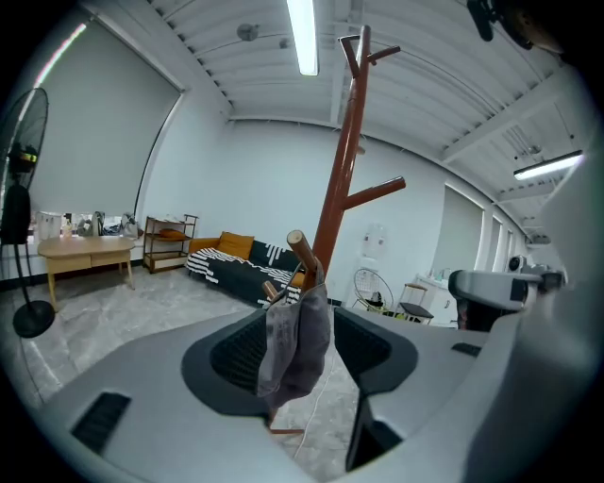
Estimate depth: the surface at column 229, row 124.
a) 45 cm
b) 204 cm
c) 96 cm
Answer:
b
Camera-to-surface at column 320, row 144 range?
a) 196 cm
b) 95 cm
Answer:
a
What's the depth of the surface at column 287, row 180 in this frame?
a) 126 cm
b) 202 cm
Answer:
b
I'd like the distance from the camera to the surface at column 243, row 198.
a) 131 cm
b) 82 cm
c) 208 cm
Answer:
c
Under 400 cm from the camera, the surface at column 342, row 274?
a) No
b) Yes
Answer:
b
The surface at column 226, row 172 — depth?
a) 208 cm
b) 144 cm
c) 301 cm
Answer:
a
In this picture, how far from the camera is the surface at column 385, row 155?
a) 185 cm
b) 356 cm
c) 96 cm
Answer:
a
